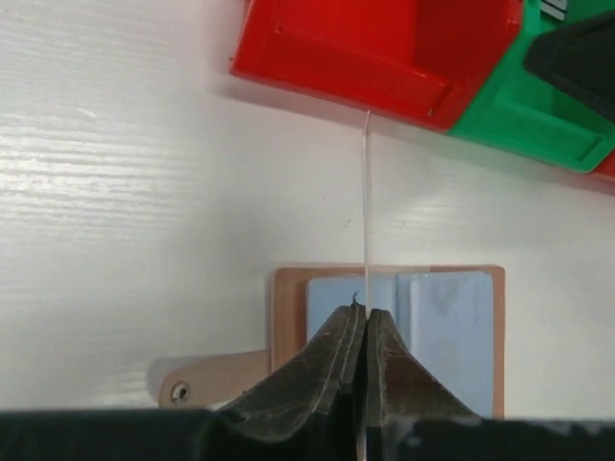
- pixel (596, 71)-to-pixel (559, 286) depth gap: 182 mm
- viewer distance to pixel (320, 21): 284 mm
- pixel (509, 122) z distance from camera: 285 mm
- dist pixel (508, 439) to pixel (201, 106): 248 mm
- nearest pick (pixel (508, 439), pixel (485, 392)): Pixel (508, 439)
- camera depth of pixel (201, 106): 260 mm
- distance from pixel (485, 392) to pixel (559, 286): 100 mm
